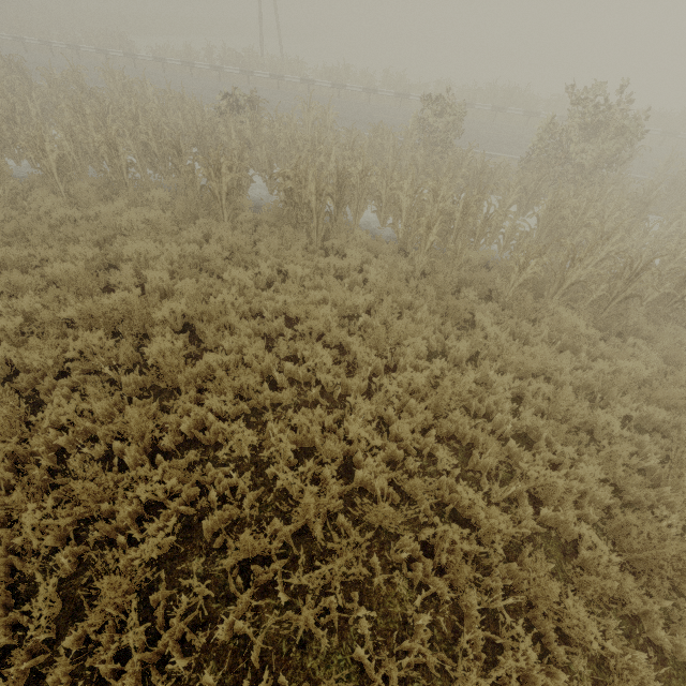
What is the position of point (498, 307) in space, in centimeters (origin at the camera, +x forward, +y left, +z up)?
(795, -361, 83)

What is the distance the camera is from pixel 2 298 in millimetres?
6105

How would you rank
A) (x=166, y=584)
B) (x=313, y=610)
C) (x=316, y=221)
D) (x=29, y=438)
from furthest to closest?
(x=316, y=221) > (x=29, y=438) > (x=166, y=584) > (x=313, y=610)

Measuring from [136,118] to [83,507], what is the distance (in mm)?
11917

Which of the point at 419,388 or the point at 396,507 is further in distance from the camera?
the point at 419,388

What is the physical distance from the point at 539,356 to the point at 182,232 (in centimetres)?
821

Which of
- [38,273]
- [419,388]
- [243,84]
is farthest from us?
[243,84]

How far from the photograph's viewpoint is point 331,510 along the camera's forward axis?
165 inches

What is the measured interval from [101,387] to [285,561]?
3.63 m

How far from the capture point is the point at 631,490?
4.82m

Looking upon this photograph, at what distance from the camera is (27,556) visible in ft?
12.4

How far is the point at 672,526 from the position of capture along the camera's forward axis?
465 centimetres

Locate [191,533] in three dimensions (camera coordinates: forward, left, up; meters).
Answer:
(4.09, 1.81, -2.27)

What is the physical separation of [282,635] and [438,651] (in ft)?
5.29

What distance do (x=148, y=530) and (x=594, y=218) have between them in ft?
38.6

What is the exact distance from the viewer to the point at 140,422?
453 cm

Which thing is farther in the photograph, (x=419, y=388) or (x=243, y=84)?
(x=243, y=84)

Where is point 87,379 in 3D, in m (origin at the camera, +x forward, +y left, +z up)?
(5.42, 4.04, -0.58)

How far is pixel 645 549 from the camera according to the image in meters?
4.17

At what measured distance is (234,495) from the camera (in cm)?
445

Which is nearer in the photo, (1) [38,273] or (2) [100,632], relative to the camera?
(2) [100,632]

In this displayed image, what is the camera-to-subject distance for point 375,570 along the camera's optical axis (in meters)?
3.98
